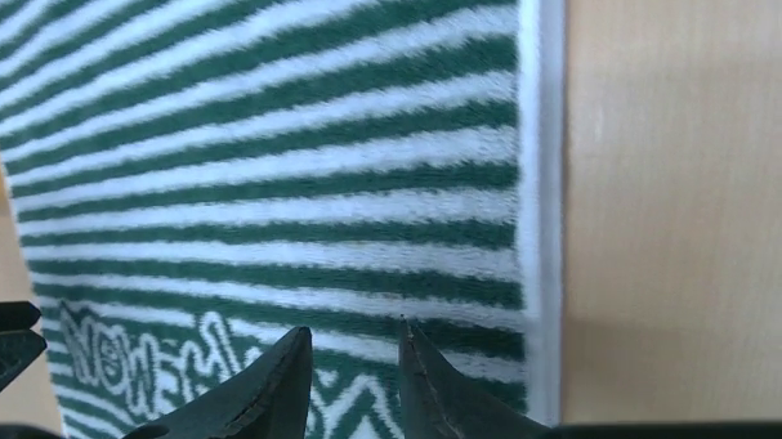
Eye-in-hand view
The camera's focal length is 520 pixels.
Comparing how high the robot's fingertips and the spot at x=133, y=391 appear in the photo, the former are higher.
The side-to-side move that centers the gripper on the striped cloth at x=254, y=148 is 4.4 centimetres left.
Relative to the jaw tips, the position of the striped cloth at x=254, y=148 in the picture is higher.
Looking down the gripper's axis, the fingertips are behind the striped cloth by 8.3 centimetres.
